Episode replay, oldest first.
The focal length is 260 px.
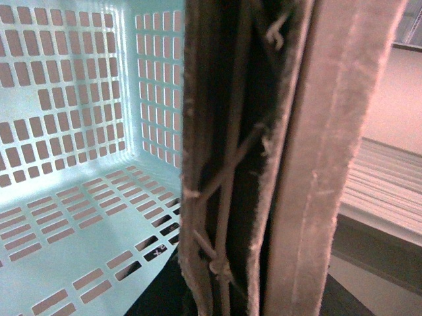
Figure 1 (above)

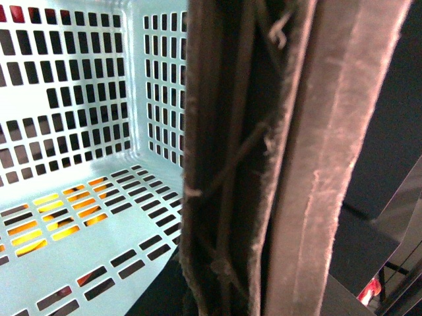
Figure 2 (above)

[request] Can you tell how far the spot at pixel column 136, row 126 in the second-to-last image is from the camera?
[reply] About 14.2 inches
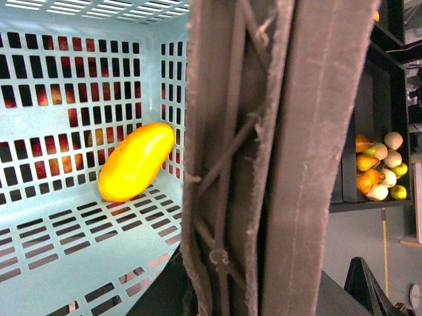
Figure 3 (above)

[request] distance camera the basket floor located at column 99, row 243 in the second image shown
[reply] About 9.6 inches
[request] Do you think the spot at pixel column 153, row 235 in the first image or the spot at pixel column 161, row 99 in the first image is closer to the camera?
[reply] The spot at pixel column 153, row 235 in the first image
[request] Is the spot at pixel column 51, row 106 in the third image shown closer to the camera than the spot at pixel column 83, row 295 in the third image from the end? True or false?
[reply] False
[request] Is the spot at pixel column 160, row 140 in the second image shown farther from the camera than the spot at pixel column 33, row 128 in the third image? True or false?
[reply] True
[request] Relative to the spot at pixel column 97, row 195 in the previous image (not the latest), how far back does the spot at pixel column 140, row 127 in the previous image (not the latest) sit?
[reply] About 1.9 inches
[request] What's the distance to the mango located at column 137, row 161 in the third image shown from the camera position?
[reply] About 11.7 inches
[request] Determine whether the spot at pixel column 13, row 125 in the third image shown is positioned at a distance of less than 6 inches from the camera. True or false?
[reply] False
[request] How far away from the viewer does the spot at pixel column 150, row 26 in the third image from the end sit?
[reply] About 11.5 inches
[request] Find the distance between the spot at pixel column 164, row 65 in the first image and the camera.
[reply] About 11.8 inches
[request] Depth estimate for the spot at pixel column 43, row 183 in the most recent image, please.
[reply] About 11.6 inches
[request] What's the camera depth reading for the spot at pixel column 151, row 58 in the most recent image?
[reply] About 12.2 inches
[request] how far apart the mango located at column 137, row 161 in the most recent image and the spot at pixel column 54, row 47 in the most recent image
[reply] About 5.5 inches
